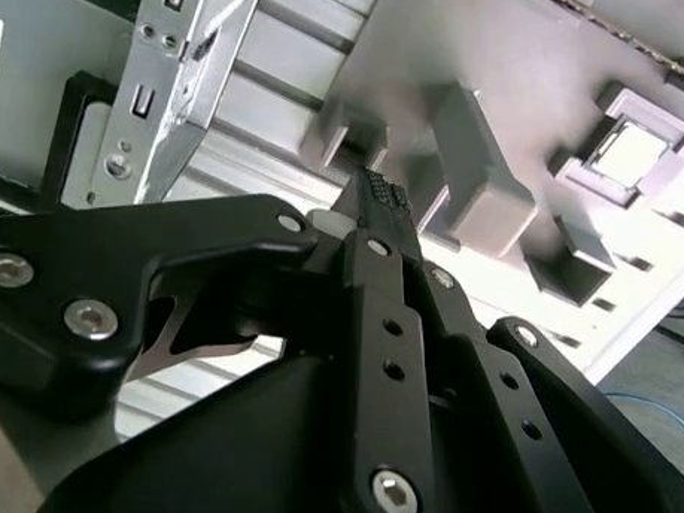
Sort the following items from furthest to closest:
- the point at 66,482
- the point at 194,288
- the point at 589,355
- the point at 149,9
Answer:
the point at 589,355, the point at 149,9, the point at 194,288, the point at 66,482

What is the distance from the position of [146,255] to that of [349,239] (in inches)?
1.82

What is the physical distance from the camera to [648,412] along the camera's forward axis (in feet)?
5.541

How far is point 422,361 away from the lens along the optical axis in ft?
0.294

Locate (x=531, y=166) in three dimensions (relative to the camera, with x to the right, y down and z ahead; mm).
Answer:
(120, -57, 375)

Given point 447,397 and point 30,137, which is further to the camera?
point 30,137

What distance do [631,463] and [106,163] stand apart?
0.592 feet

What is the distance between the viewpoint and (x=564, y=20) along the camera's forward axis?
0.327m

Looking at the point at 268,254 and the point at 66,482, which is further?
the point at 268,254

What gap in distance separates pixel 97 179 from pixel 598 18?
0.851 feet

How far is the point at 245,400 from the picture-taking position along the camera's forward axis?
77mm

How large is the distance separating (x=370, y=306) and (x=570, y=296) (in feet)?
1.070

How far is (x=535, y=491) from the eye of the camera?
7.3 centimetres

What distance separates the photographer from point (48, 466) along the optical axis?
0.217ft

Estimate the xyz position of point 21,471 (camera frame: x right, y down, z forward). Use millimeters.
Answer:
(-36, 24, 65)

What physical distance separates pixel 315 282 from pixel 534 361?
44mm

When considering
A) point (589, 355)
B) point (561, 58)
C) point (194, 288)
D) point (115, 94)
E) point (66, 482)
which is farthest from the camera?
point (589, 355)

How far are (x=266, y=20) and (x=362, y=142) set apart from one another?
0.091 meters

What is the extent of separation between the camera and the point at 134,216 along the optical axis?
95 mm

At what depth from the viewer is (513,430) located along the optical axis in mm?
83

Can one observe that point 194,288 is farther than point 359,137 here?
No

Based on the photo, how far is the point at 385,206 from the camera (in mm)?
152

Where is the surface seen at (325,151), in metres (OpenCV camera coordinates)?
(-0.009, -0.060, 0.338)
